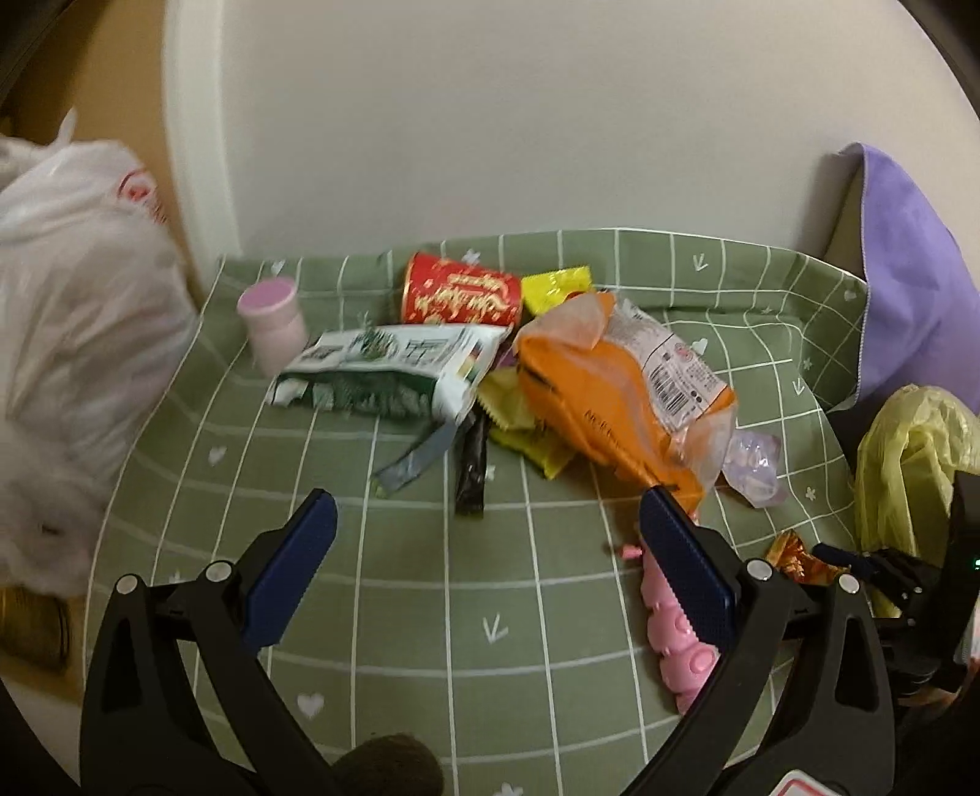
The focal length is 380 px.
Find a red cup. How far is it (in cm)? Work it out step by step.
Location: (460, 294)
Edges: (403, 287), (521, 292)
Size in pixels = √((521 − 403)² + (292 − 287)²) = 118 px
Physical size ≈ 8.3 cm
Depth = focal length × physical size ÷ size in pixels = 380 × 8.3 ÷ 118 = 26.7 cm
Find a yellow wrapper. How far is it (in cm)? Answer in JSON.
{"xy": [558, 285], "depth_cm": 28.1}
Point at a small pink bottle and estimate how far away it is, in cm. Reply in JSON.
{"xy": [276, 325], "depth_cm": 24.2}
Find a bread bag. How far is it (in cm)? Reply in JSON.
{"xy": [613, 392], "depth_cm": 19.2}
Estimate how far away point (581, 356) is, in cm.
19.6
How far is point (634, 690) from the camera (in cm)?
14.1
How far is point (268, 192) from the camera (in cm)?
25.4
